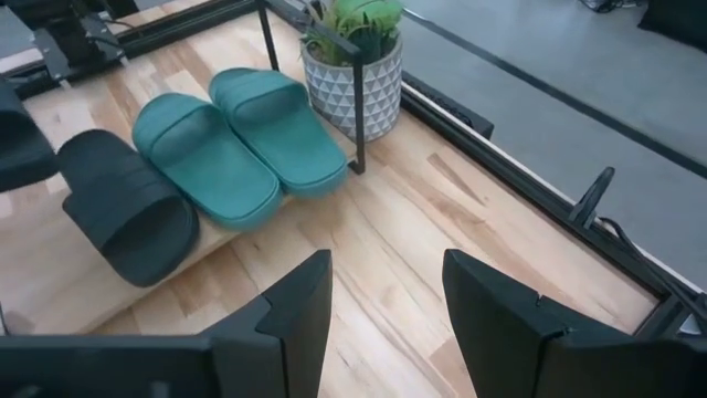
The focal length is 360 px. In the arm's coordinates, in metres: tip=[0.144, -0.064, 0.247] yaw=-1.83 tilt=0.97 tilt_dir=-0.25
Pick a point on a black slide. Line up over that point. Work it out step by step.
Black slide: at (126, 206)
Spot straight below the gripper: (372, 387)
Error right in the image ~ -0.239 m
Error up in the image ~ 0.148 m
Image right, in the arm's axes = (cos(yaw), sin(yaw)) = (cos(-1.83), sin(-1.83)) = (-0.256, -0.967)
Image up, in the arm's axes = (-sin(yaw), cos(yaw)) = (0.967, -0.256)
Move = error right * image right + error up * image up = -0.239 * (-0.256, -0.967) + 0.148 * (0.967, -0.256) = (0.204, 0.193) m
New position = tip + move = (0.144, -0.064) + (0.204, 0.193) = (0.348, 0.129) m
Distance to move = sqrt(0.204**2 + 0.193**2) = 0.281 m
Already lined up (within 0.02 m)? 0.281 >= 0.02, so no
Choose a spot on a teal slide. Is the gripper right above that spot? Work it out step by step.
Teal slide: at (261, 100)
Spot straight below the gripper: (372, 387)
Error right in the image ~ -0.127 m
Error up in the image ~ 0.300 m
Image right, in the arm's axes = (cos(yaw), sin(yaw)) = (cos(-1.83), sin(-1.83)) = (-0.256, -0.967)
Image up, in the arm's axes = (-sin(yaw), cos(yaw)) = (0.967, -0.256)
Move = error right * image right + error up * image up = -0.127 * (-0.256, -0.967) + 0.300 * (0.967, -0.256) = (0.323, 0.046) m
New position = tip + move = (0.144, -0.064) + (0.323, 0.046) = (0.467, -0.018) m
Distance to move = sqrt(0.323**2 + 0.046**2) = 0.326 m
Lined up (within 0.02 m)? 0.326 >= 0.02, so no
